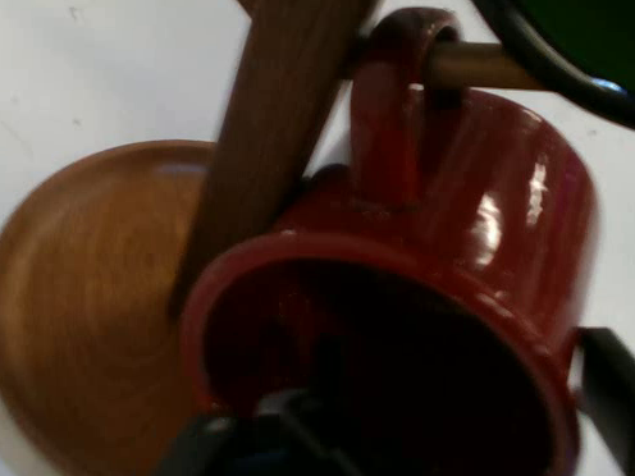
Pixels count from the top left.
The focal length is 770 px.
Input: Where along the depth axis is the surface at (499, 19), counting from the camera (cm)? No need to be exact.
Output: 11 centimeters
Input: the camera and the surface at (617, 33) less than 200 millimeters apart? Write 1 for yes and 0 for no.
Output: 1
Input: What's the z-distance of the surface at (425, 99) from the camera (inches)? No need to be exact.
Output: 7 inches
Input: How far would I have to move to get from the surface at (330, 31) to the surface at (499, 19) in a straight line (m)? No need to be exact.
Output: 0.05 meters
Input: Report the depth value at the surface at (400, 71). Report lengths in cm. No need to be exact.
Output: 16 centimeters
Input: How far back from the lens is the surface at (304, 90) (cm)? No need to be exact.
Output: 17 centimeters
